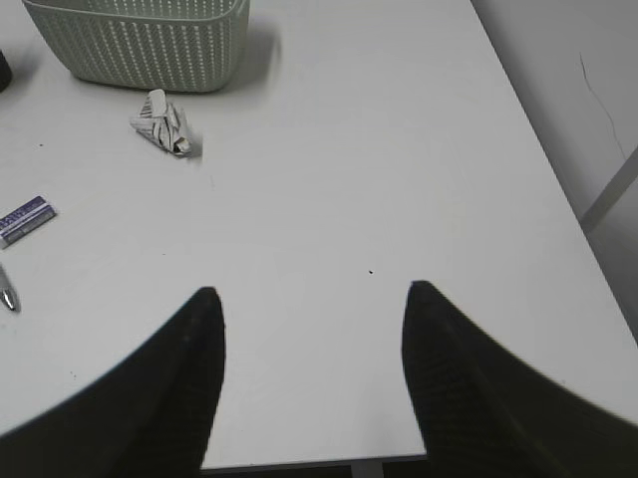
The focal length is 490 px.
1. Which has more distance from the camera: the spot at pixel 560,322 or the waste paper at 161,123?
waste paper at 161,123
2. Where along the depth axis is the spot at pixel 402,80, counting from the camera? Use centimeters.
53.2
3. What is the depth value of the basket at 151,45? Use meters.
0.450
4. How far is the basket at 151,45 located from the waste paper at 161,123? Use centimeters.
7.1
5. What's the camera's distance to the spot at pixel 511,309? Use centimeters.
36.6
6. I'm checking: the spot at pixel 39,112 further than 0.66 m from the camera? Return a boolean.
false
